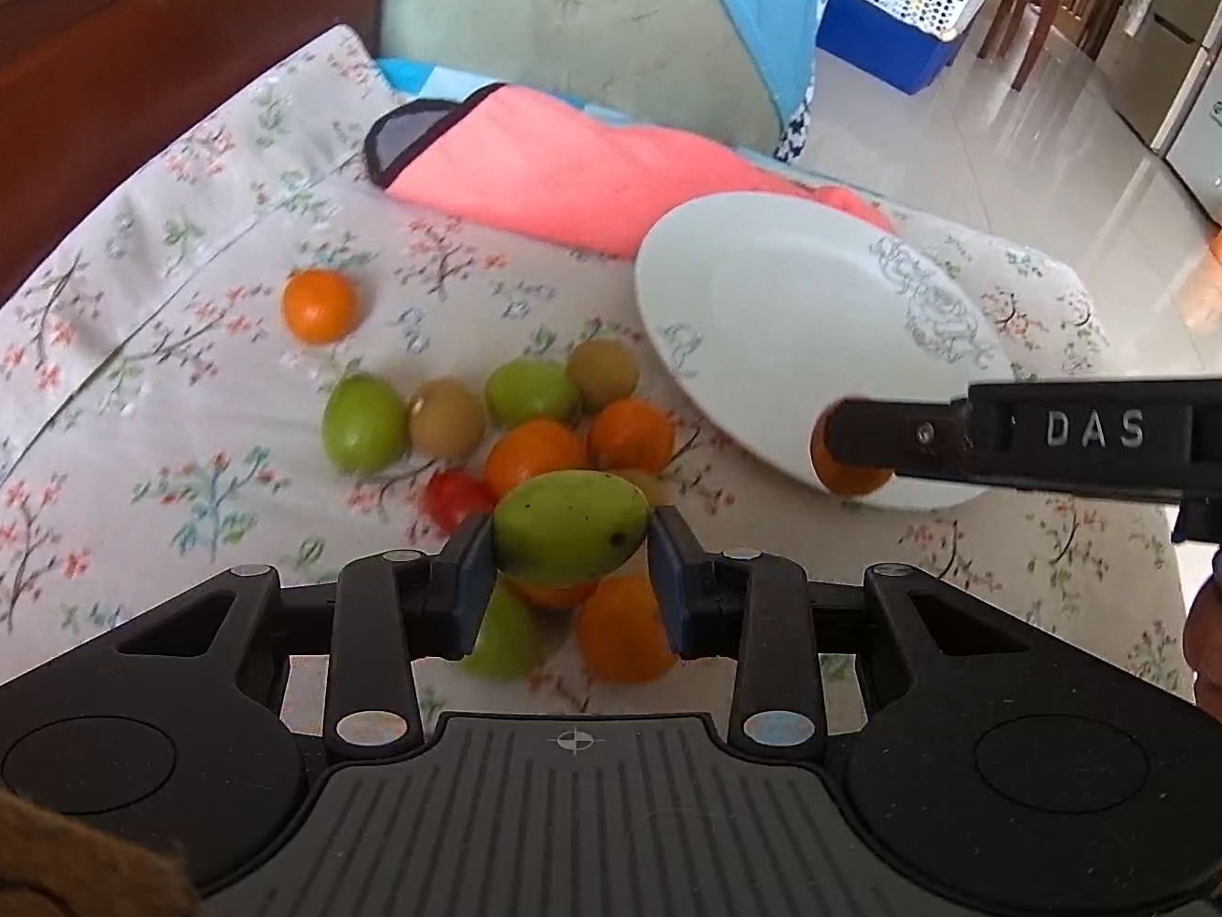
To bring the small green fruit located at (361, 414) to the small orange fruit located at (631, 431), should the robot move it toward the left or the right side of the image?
right

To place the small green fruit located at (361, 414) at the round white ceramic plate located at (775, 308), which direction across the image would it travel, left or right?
right

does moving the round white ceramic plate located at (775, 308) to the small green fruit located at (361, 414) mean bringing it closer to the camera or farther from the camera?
closer

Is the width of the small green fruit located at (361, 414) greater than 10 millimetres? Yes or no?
yes

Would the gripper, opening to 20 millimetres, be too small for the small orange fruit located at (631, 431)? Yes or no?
yes

